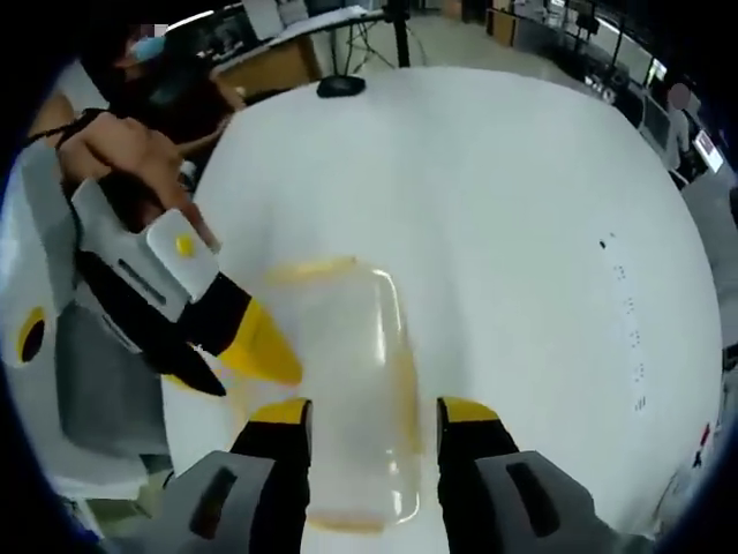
Input: How far from the container seen at (x=340, y=381) is the spot at (x=471, y=259)?
(A) 0.163 metres (B) 0.341 metres
Output: A
Input: Where along the depth axis is the container seen at (x=340, y=381), counting from the camera?
(A) 0.289 metres (B) 0.197 metres
Output: B
Input: distance camera the spot at (x=393, y=110)
(A) 0.166 metres (B) 0.320 metres
Output: B
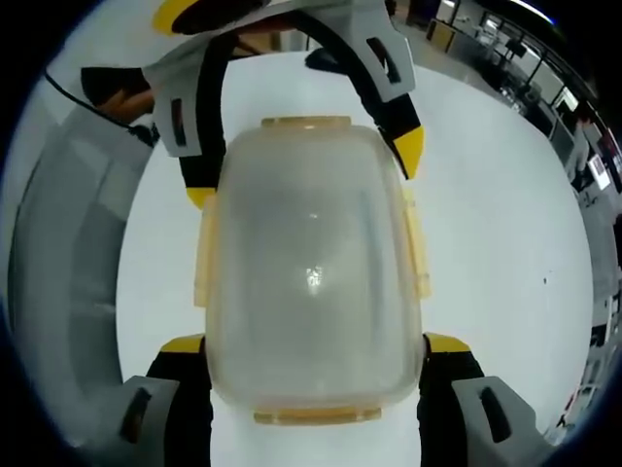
Input: How far from the spot at (x=486, y=283) is the spot at (x=155, y=316)?
(A) 0.345 metres (B) 0.165 metres
Output: A
Input: Where along the depth axis is the spot at (x=456, y=186), counting from the camera?
(A) 0.363 metres (B) 0.196 metres
Output: B
Input: distance camera the spot at (x=266, y=67)
(A) 0.278 metres (B) 0.445 metres
Output: A
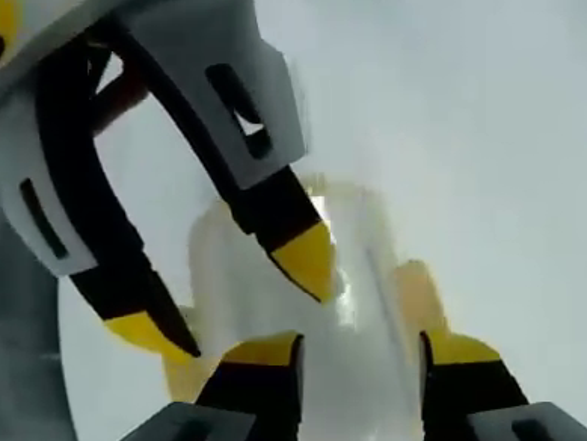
Input: How far from the spot at (x=115, y=142) is the spot at (x=288, y=305)?
(A) 0.115 metres (B) 0.174 metres (C) 0.265 metres
Output: C
Input: Where along the depth axis is the container seen at (x=355, y=413), counting from the camera?
(A) 0.660 metres (B) 0.352 metres (C) 0.188 metres
Output: C
Input: distance camera the spot at (x=252, y=292)
(A) 0.232 metres (B) 0.110 metres
Output: A
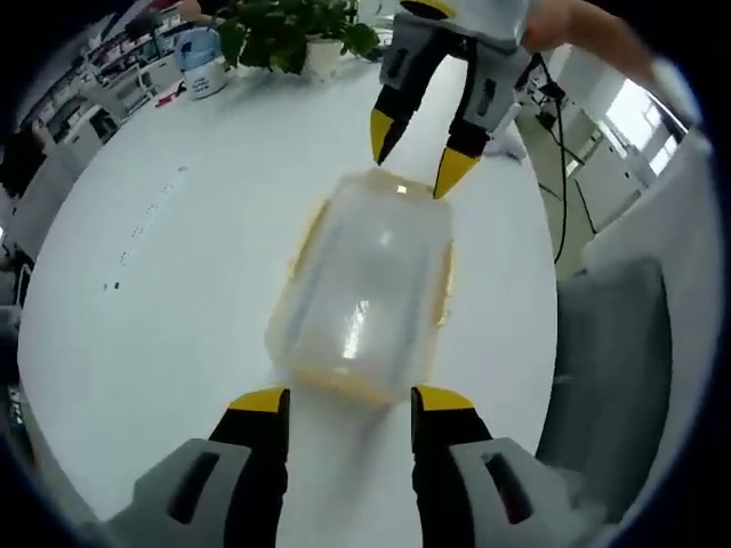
Input: How far from the spot at (x=515, y=313) is the round white table seen at (x=171, y=228)?
(A) 0.446 metres (B) 0.641 metres (C) 0.922 metres (D) 1.327 metres
Output: A
Input: Where along the depth axis is the round white table seen at (x=171, y=228), counting from the camera?
(A) 0.115 metres (B) 0.054 metres (C) 0.244 metres
Output: C
Input: distance camera the spot at (x=332, y=370)
(A) 0.102 metres (B) 0.204 metres
Output: B
